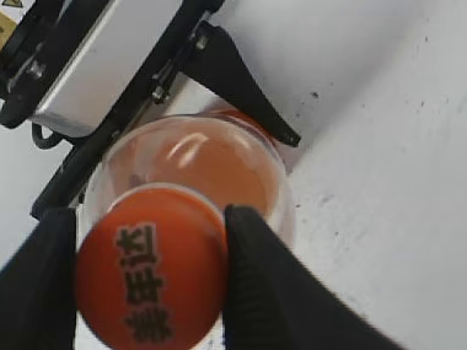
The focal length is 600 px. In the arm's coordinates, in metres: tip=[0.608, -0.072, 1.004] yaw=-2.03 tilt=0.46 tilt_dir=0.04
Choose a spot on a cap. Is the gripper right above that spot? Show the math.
Cap: pixel (150, 284)
Spot straight below the gripper: (152, 256)
Error right in the image ≈ 0.002 m
Error up in the image ≈ -0.002 m
Image right, in the arm's axes = (cos(yaw), sin(yaw)) = (cos(-2.03), sin(-2.03)) = (-0.443, -0.896)
Image up, in the arm's axes = (-sin(yaw), cos(yaw)) = (0.896, -0.443)
Move = error right × image right + error up × image up = 0.002 × (-0.443, -0.896) + (-0.002) × (0.896, -0.443) = (-0.003, -0.001) m
New position = tip + move = (0.608, -0.072) + (-0.003, -0.001) = (0.605, -0.073) m
Length of the move = √((-0.003)² + (-0.001)²) = 0.003 m
Lined up (within 0.02 m)? 0.003 < 0.02, so yes
